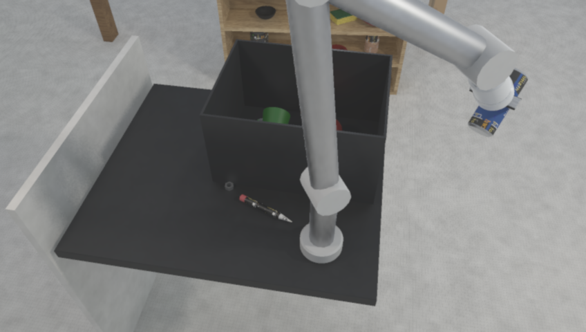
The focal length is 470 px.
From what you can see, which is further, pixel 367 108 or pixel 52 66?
pixel 52 66

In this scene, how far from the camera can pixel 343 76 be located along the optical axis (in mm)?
1228

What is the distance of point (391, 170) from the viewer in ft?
6.65

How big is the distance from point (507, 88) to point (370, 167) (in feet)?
1.07

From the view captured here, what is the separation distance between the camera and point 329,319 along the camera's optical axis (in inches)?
62.04

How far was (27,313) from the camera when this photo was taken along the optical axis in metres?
1.59

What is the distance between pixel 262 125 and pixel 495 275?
1.15 meters

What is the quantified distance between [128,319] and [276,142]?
2.851 feet

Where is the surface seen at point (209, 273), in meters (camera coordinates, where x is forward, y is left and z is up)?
(1.000, 0.177, -0.229)

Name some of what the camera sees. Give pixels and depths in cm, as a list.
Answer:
- marker (263, 207): 110.0 cm

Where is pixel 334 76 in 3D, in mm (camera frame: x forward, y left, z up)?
(1233, -108, 235)

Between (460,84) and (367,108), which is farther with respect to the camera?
(460,84)

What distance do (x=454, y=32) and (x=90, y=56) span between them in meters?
2.41

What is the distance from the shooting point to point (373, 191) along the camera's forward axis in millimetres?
1090

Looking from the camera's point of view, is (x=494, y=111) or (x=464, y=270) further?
(x=464, y=270)

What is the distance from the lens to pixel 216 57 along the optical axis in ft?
8.53

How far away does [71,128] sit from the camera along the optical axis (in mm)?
1077

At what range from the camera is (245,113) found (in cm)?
134.3
